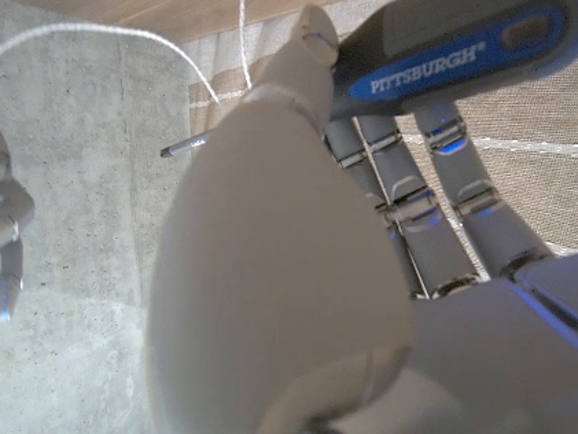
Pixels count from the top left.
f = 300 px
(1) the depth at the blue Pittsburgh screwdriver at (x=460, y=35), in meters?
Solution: 0.081 meters.
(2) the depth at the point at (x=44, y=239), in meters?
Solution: 0.766 meters.
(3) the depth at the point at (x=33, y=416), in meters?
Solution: 0.803 meters.
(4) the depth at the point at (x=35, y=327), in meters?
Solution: 0.779 meters.
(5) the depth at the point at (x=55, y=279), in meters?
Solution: 0.791 meters.
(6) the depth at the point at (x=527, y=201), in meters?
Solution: 0.353 meters.
